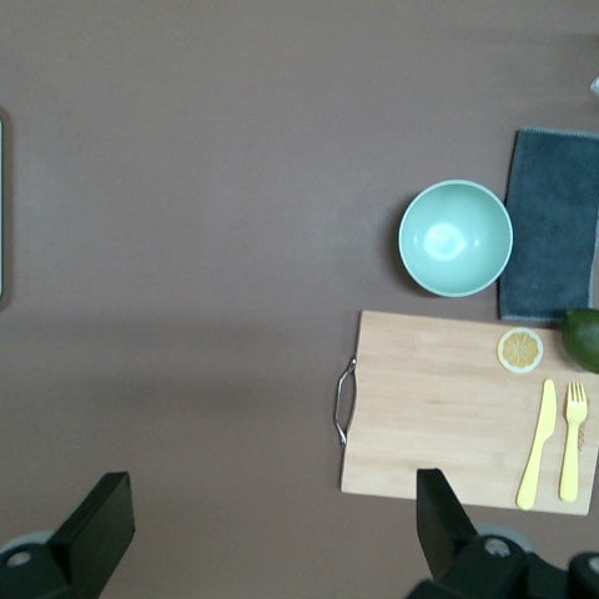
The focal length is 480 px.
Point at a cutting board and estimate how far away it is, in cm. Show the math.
Pixel: (438, 404)
Opposite edges: (468, 503), (485, 323)
Apparent size = sqrt((485 - 468)^2 + (503 - 323)^2) = 181 px
Actual size: about 23.4 cm
Distance from the camera = focal length * actual size / apparent size = 480 * 23.4 / 181 = 62.1 cm
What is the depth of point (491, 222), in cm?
57.0
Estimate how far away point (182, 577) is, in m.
0.64
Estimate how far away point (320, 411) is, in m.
0.62
